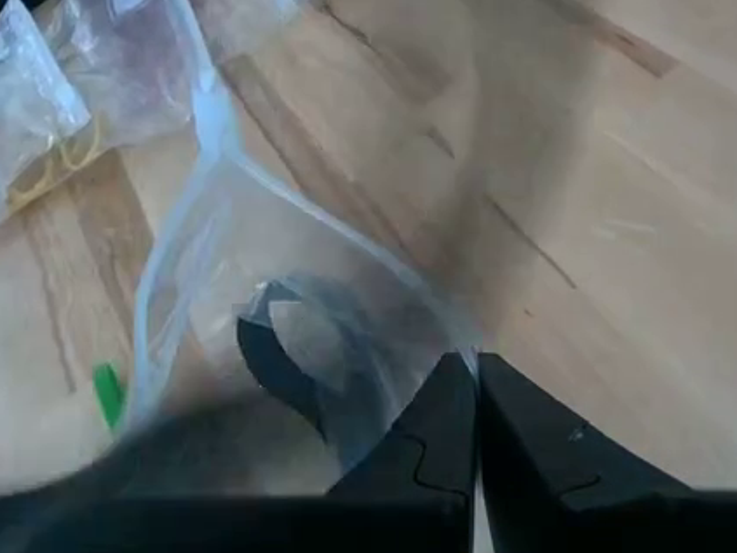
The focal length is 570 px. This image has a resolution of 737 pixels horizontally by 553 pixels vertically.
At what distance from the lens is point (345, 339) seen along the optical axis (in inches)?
8.17

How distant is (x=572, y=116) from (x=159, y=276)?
0.620 feet

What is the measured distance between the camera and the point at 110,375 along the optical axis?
0.798ft

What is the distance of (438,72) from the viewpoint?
259 mm

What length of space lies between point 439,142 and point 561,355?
4.24 inches

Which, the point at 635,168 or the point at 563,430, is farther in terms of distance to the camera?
the point at 635,168

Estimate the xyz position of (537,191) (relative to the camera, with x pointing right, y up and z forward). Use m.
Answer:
(0.064, 0.032, 0.208)

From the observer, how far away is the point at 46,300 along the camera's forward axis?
0.282 m

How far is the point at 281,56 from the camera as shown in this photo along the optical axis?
1.013ft

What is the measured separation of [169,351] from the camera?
236 millimetres

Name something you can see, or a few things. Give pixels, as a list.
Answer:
- dark rubber band [277, 346]

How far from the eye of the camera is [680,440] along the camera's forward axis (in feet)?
0.496

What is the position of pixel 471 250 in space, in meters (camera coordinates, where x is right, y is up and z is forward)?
(0.038, 0.010, 0.207)

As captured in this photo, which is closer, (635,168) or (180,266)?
(635,168)

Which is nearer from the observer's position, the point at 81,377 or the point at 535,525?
the point at 535,525

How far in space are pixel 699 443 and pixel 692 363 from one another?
2.4cm

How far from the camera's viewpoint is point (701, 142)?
191 millimetres

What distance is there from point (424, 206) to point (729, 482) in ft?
0.455
